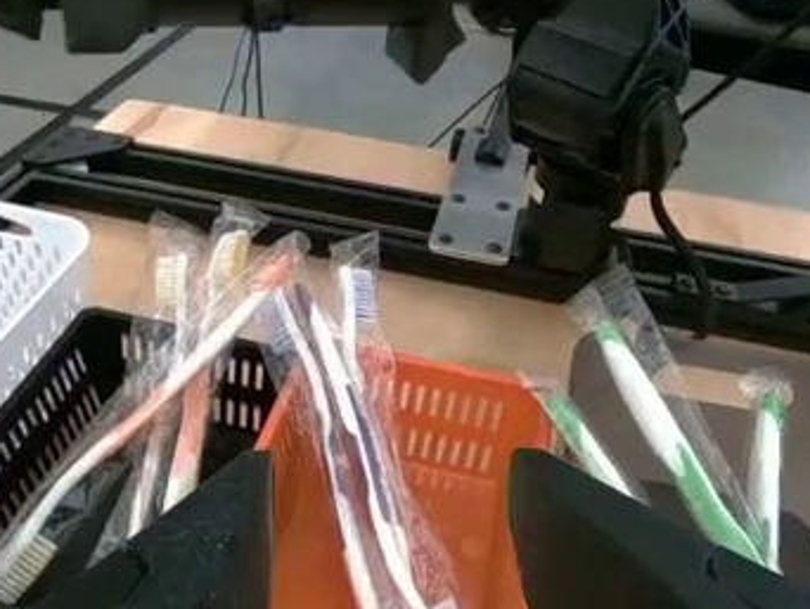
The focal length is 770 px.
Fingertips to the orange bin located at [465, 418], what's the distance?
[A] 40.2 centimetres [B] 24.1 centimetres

[B] 24.1 centimetres

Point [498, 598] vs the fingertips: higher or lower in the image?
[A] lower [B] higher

[A] lower

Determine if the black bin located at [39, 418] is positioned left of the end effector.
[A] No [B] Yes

[B] Yes

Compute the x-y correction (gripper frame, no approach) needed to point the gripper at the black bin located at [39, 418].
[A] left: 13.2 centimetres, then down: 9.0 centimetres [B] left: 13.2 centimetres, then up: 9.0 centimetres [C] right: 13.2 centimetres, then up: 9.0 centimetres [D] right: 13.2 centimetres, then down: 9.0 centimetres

[A] left: 13.2 centimetres, then down: 9.0 centimetres

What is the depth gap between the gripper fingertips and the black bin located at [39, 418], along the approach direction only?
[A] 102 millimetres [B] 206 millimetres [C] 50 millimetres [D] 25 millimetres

[B] 206 millimetres

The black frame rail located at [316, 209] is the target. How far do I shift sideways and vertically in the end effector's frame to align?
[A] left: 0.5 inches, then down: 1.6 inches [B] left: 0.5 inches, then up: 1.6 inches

[A] left: 0.5 inches, then down: 1.6 inches

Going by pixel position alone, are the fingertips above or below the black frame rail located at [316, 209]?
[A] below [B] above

[A] below

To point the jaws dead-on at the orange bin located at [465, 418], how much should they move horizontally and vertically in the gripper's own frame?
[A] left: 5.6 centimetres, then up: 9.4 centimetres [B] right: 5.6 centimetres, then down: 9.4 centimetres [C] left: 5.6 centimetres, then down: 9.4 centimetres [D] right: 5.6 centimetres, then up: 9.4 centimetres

[B] right: 5.6 centimetres, then down: 9.4 centimetres

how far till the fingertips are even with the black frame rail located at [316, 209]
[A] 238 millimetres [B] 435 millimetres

[B] 435 millimetres

